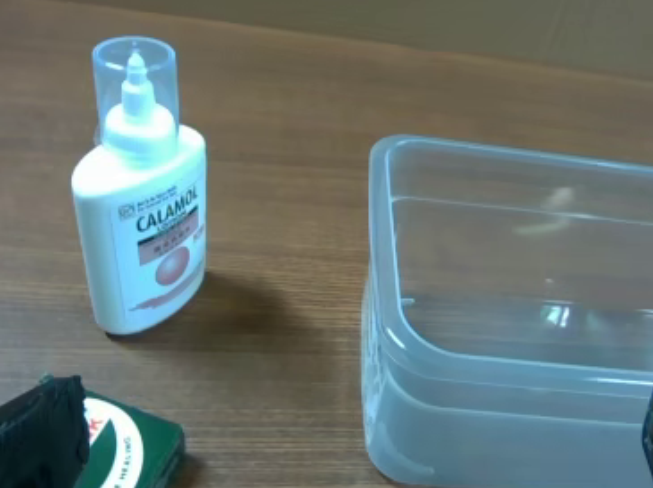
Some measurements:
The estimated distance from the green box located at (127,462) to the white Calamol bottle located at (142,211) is nine centimetres.
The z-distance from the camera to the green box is twenty-one centimetres.
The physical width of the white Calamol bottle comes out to five centimetres.
